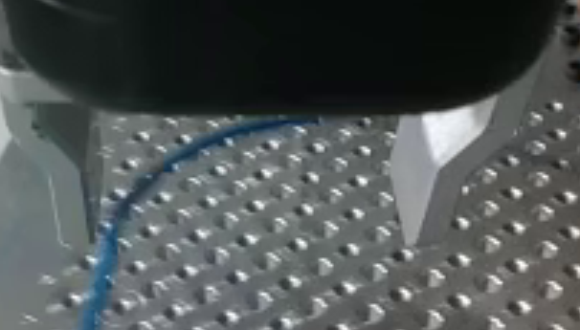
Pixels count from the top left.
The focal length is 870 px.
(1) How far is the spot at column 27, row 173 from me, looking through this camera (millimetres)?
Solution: 377 millimetres
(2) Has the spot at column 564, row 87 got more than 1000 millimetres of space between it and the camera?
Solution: no
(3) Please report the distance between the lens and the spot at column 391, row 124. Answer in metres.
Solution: 0.400 metres
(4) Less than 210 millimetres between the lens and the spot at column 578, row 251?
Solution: no
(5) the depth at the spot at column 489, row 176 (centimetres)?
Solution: 37.6 centimetres
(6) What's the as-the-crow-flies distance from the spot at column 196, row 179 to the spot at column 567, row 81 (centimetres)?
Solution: 17.9 centimetres
